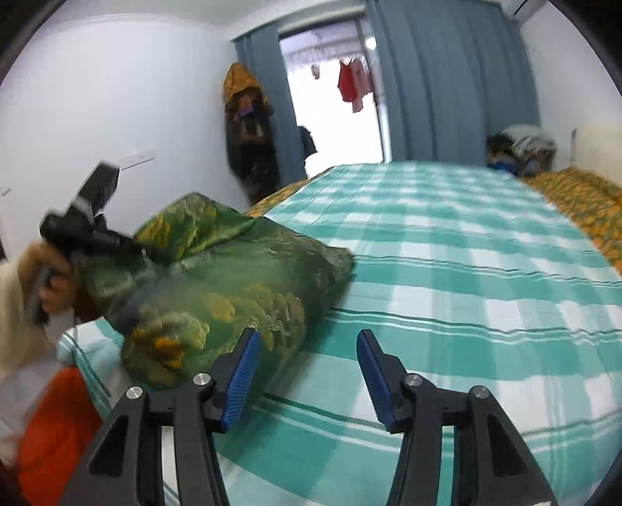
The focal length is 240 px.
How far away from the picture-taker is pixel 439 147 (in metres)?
1.784

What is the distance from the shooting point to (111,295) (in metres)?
0.179

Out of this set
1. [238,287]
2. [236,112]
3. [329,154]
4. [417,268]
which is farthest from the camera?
[329,154]

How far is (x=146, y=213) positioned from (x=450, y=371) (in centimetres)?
196.6

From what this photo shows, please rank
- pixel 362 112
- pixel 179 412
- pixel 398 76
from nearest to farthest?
1. pixel 179 412
2. pixel 398 76
3. pixel 362 112

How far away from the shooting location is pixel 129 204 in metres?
1.360

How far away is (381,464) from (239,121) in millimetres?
2484

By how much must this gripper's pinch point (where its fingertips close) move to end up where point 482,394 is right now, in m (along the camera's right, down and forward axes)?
(0.065, 0.011, -0.067)

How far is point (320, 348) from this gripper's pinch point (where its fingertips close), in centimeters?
20.6

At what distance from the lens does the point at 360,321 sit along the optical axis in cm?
34.8

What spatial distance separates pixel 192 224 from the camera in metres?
0.272

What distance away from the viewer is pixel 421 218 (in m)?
0.634

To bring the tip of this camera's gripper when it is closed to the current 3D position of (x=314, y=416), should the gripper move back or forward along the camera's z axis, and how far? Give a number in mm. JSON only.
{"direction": "forward", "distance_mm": 106}

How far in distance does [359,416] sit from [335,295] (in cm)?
19.4

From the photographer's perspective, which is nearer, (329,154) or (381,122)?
(381,122)

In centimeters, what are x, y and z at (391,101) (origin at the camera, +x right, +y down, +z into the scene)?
(79.0, -155.1, 173.2)

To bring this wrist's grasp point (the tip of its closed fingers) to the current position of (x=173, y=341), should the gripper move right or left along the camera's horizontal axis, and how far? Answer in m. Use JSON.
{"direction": "left", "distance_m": 0.115}

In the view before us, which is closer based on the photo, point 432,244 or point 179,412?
point 179,412

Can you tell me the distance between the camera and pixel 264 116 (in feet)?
6.675

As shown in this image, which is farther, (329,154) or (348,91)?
(329,154)

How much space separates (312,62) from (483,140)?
2.300 m

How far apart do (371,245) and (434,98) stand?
6.555 feet

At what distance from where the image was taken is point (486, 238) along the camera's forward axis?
483 millimetres

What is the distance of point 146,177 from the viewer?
1.444 m

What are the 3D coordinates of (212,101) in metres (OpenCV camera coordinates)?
(-0.902, -1.605, 1.767)

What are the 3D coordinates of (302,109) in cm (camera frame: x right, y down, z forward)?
(-5.0, -198.2, 254.5)

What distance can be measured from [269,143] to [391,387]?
261.7 cm
